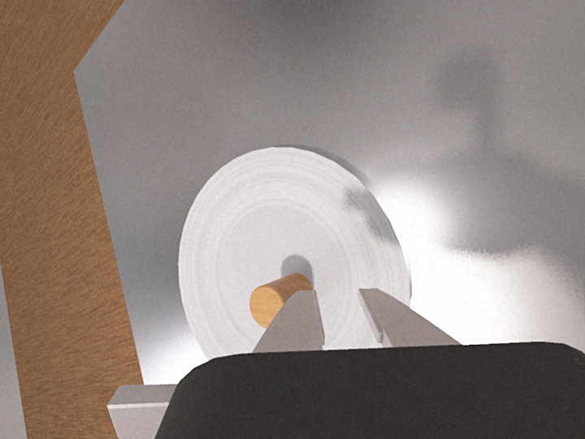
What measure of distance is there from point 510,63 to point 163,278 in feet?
1.418

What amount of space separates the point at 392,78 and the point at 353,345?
0.233 meters

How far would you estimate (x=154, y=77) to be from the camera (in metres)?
0.380

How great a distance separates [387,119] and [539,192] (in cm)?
12.0

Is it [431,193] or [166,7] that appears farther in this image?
[166,7]

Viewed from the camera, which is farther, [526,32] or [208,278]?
[208,278]

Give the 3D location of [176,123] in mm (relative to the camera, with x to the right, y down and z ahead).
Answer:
(-156, -130, 359)

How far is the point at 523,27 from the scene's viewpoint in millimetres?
185

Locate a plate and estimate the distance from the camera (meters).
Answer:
(279, 236), 0.278 meters

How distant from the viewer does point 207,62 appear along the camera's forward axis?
330 millimetres

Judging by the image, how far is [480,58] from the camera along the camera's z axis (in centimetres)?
19.7

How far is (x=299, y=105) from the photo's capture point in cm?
27.0

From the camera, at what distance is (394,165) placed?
0.745 ft

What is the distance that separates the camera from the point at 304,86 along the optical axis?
267 millimetres

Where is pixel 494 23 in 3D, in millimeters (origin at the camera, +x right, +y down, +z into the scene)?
(146, -142, 193)

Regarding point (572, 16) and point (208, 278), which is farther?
point (208, 278)

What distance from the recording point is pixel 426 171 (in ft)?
0.706

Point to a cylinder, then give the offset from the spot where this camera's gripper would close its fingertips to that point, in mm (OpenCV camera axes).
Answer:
[275, 297], offset (-33, 30, 96)

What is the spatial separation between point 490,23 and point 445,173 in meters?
0.110
